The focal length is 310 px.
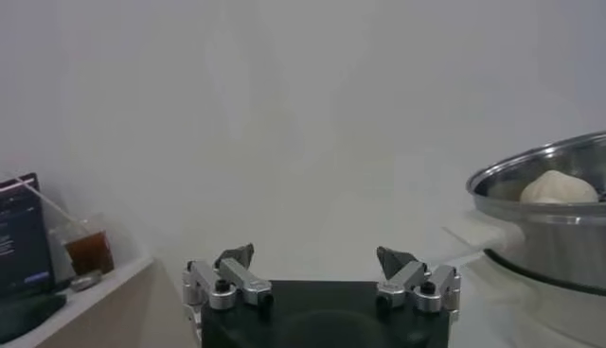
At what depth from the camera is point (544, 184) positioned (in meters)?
0.388

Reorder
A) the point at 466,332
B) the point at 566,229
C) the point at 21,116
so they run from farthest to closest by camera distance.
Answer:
the point at 21,116 → the point at 466,332 → the point at 566,229

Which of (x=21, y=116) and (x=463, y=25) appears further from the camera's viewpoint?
(x=21, y=116)

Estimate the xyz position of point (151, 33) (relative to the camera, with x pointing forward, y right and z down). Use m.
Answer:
(0.640, -0.318, -0.293)

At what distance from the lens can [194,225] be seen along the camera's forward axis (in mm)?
680

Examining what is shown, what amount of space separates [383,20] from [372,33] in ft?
0.109

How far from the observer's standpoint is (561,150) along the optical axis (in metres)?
0.411

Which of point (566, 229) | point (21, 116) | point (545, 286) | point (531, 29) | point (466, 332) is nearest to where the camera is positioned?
point (566, 229)

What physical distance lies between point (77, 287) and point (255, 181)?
379 mm

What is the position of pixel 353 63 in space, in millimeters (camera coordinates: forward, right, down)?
(625, 99, -224)

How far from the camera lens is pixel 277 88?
2.092 ft

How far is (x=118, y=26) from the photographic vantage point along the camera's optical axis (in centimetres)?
64.1

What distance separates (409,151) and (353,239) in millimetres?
218

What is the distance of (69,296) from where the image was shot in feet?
1.792

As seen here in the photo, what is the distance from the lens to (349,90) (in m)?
0.631

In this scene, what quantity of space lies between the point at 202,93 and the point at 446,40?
0.504 m

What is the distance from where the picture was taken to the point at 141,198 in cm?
67.9

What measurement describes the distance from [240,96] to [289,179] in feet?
0.648

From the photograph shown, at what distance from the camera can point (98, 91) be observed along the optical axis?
2.157 ft

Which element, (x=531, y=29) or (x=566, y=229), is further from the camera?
(x=531, y=29)

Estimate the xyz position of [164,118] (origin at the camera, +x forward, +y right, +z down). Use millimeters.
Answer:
(657, -297, -120)

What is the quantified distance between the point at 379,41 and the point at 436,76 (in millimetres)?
133

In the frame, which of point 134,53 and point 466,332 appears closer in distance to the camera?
point 466,332
